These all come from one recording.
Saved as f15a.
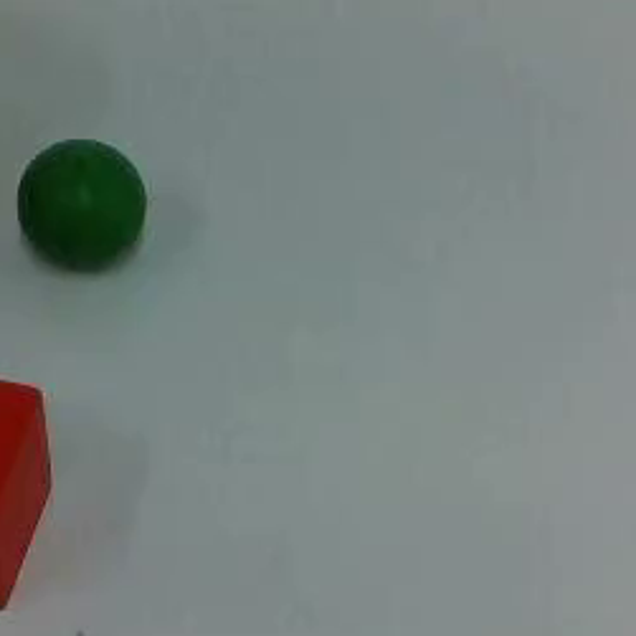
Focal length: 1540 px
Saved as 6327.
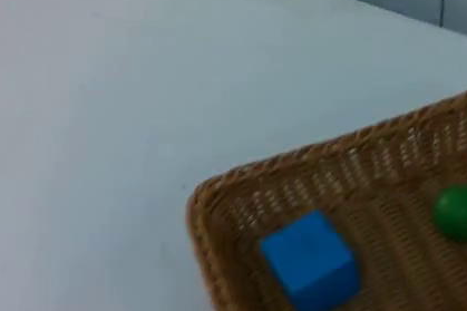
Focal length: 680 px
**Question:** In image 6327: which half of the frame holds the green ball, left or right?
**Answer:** right

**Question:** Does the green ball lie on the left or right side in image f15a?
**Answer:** left

